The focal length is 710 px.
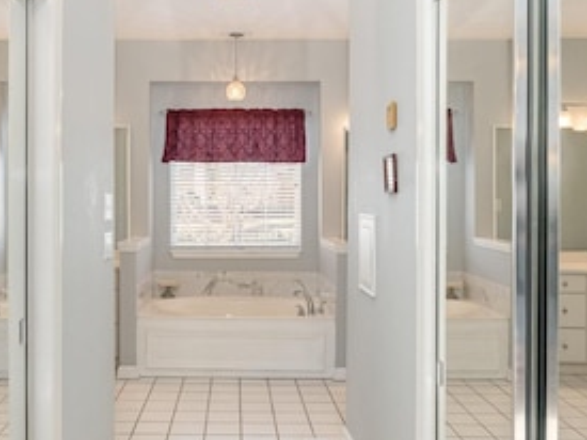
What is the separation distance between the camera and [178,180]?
650 centimetres

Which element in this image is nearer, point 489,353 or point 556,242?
point 556,242

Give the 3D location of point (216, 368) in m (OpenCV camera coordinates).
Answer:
(-0.59, 1.12, 5.36)

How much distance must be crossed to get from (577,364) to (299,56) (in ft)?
16.4

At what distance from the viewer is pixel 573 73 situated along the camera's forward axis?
60.0 inches

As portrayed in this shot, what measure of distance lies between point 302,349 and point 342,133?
6.35 ft

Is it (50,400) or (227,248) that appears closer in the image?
(50,400)

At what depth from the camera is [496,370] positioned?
6.27 ft

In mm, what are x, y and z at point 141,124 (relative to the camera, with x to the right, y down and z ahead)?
(-1335, -830, 6147)

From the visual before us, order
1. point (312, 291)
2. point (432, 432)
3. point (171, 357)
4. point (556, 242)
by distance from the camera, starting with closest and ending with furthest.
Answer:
point (556, 242) < point (432, 432) < point (171, 357) < point (312, 291)

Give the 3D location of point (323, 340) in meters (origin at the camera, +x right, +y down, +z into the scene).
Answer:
(0.21, 0.91, 5.42)

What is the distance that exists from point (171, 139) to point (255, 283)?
149 cm

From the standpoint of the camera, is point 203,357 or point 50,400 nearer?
point 50,400

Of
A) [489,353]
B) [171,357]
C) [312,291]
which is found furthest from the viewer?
[312,291]

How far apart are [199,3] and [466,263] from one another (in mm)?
3531

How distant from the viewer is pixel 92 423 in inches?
112

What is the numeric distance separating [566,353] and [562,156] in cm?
42

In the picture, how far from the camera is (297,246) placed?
21.5ft

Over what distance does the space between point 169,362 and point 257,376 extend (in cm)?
67

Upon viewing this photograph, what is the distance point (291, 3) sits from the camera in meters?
5.02

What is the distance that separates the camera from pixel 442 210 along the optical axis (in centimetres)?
222

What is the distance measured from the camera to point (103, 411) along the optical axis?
10.1 feet

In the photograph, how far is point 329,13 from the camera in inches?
210
